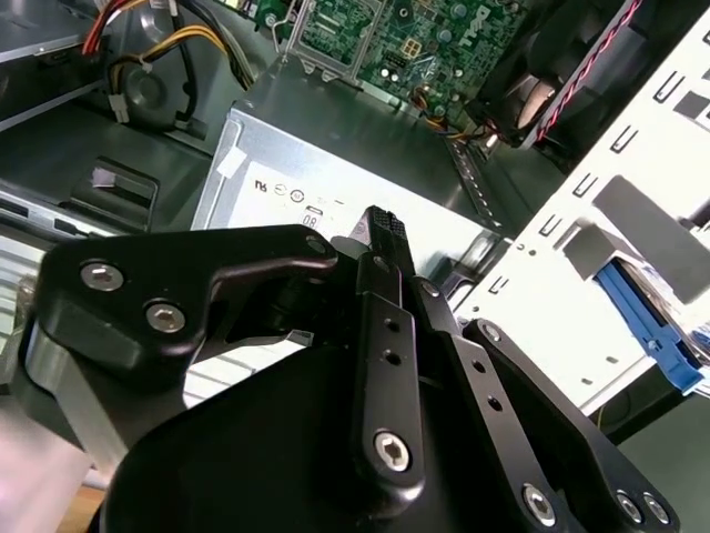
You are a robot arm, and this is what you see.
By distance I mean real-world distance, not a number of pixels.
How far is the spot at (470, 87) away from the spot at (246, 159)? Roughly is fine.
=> Approximately 0.19 m
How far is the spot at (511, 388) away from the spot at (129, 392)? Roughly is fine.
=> Approximately 0.08 m
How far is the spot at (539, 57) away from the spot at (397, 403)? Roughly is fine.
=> Approximately 0.20 m
